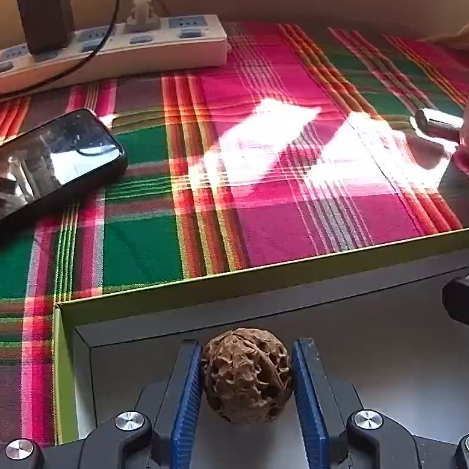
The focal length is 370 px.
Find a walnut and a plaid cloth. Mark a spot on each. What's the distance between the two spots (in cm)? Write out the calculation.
Walnut: pixel (247, 374), depth: about 9.8 cm
Plaid cloth: pixel (281, 154), depth: about 21.1 cm
Offset in the image plane: about 9.4 cm
Depth offset = 21.1 - 9.8 = 11.3 cm
Straight-line distance = sqrt(offset in the image plane^2 + depth offset^2) = sqrt(9.4^2 + 11.3^2) = 14.7 cm
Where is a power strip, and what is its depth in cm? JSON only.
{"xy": [194, 40], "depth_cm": 25.8}
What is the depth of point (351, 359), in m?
0.14
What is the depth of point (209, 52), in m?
0.27
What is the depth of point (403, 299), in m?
0.16
